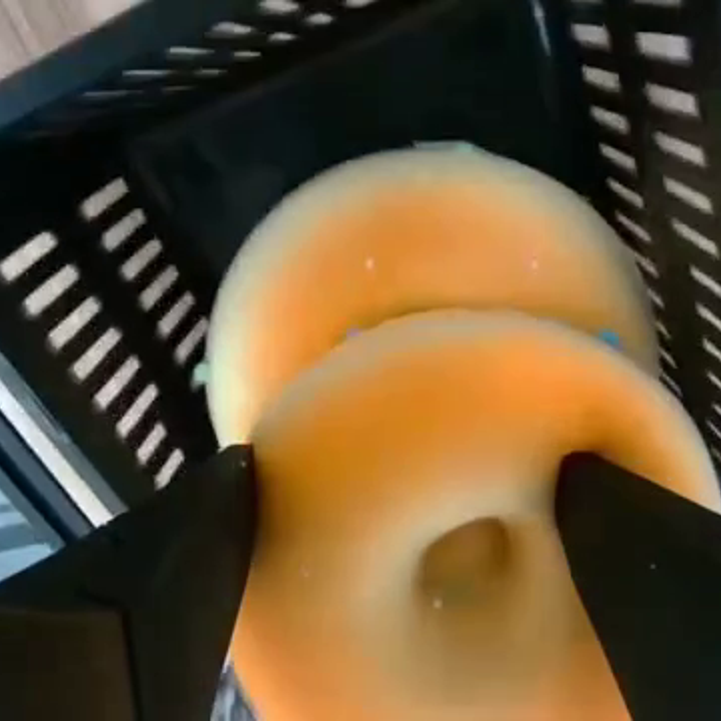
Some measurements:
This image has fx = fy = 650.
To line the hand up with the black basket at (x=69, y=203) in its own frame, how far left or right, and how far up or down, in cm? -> Left: 6.1 centimetres, then up: 4.2 centimetres.
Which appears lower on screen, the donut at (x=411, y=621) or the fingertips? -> The donut at (x=411, y=621).
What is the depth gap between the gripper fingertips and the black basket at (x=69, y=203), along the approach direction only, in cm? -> 2.4 centimetres.
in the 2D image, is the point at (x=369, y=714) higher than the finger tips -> No.
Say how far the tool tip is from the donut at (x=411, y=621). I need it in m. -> 0.023 metres.
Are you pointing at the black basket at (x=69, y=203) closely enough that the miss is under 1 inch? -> No.
